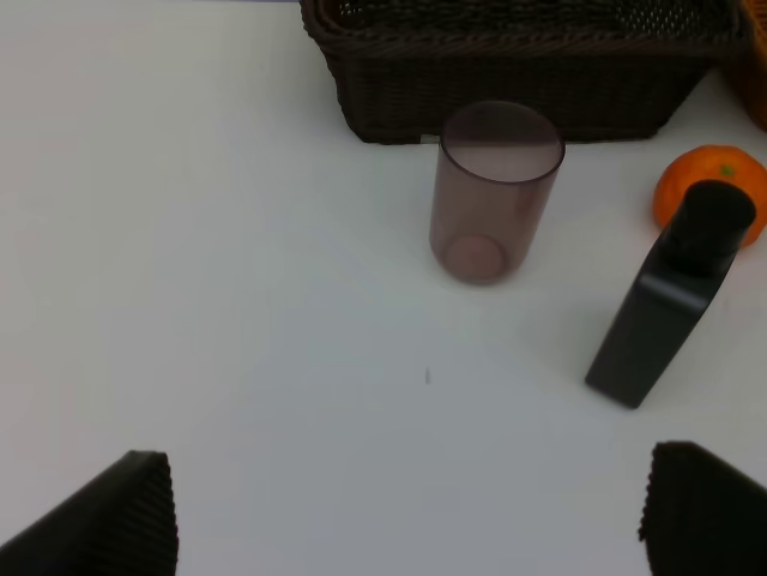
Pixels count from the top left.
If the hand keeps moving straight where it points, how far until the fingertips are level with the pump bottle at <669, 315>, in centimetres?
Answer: Around 20.8 centimetres.
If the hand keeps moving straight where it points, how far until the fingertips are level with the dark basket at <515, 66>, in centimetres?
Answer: Around 37.4 centimetres.
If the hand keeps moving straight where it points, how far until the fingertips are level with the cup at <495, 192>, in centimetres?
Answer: Around 27.2 centimetres.
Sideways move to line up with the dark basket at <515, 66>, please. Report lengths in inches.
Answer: Right 3.1 inches.
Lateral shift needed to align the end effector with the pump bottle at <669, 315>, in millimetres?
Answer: Right 129 millimetres.
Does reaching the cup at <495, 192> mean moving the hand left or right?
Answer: Right.
